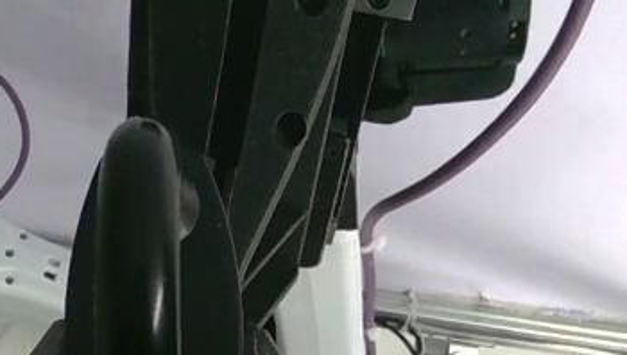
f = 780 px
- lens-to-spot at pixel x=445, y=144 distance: 0.768 metres
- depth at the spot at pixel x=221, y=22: 0.202 metres
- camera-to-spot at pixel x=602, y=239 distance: 0.847 metres
